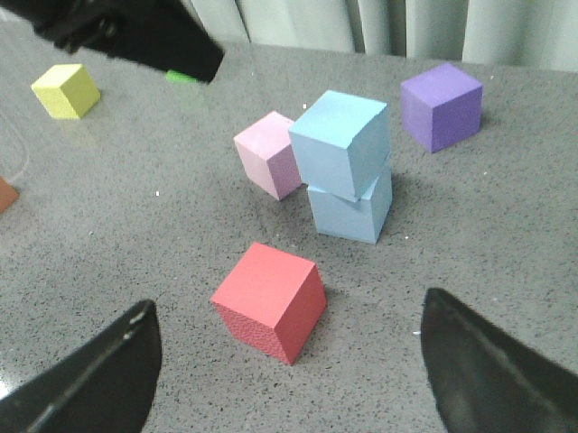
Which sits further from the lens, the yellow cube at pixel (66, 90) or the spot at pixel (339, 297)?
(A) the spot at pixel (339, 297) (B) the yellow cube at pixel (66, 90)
(B)
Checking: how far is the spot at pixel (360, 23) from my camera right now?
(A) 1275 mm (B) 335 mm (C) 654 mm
(C)
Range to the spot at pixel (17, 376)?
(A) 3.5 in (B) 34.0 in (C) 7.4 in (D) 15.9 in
(D)
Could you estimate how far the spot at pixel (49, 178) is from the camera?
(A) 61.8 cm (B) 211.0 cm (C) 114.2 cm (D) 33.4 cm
(A)
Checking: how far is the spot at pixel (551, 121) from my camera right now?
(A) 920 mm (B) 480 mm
(B)
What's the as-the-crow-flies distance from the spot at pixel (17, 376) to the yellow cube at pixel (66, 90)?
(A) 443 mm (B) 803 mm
(A)
